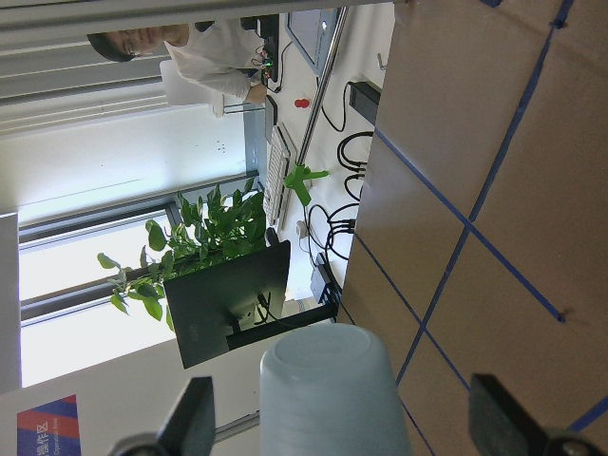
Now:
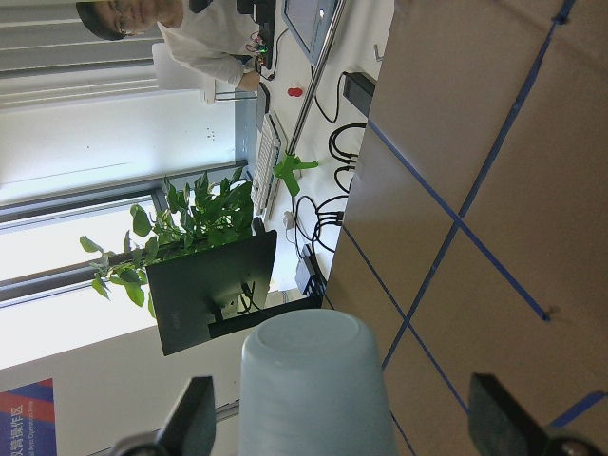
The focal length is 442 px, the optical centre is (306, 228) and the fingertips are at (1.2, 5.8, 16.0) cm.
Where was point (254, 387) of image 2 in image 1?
[272, 400]
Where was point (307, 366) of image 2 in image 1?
[322, 379]
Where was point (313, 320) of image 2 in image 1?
[326, 335]
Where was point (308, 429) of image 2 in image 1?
[325, 439]
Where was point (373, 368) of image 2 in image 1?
[386, 379]
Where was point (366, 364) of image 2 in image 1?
[379, 375]
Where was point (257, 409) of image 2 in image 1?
[277, 421]
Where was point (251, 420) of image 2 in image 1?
[271, 431]
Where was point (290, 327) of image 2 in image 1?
[304, 343]
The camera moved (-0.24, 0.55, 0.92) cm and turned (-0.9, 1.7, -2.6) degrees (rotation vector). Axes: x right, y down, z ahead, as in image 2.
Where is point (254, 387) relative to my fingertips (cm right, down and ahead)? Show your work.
In image 1: (272, 400)
Lens distortion: small
With the camera's turn undone = (272, 400) rotated by (0.9, -1.7, 2.6) degrees = (251, 391)
Shift in y = 391 - 387 = 4 px, too small to triangulate
Depth by eye ≈ 17.3 cm
Right of the camera = (x - centre x) * depth / focal length = (254 - 306) * 17.3 / 442 = -2.0 cm
Down from the camera = (y - centre y) * depth / focal length = (387 - 228) * 17.3 / 442 = 6.2 cm
Offset = (right, down, depth) - fingertips = (-2.0, 6.2, 17.3) - (1.2, 5.8, 16.0) = (-3.2, 0.4, 1.3) cm
Between the fingers? maybe
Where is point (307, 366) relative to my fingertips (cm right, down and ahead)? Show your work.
In image 1: (322, 379)
Lens distortion: small
With the camera's turn undone = (322, 379) rotated by (0.9, -1.7, 2.6) degrees = (302, 371)
Shift in x = 302 - 307 = -5 px, too small to triangulate
Depth by eye ≈ 16.5 cm
Right of the camera = (x - centre x) * depth / focal length = (307 - 306) * 16.5 / 442 = 0.0 cm
Down from the camera = (y - centre y) * depth / focal length = (366 - 228) * 16.5 / 442 = 5.2 cm
Offset = (right, down, depth) - fingertips = (0.0, 5.2, 16.5) - (1.2, 5.8, 16.0) = (-1.2, -0.6, 0.5) cm
Between the fingers? maybe
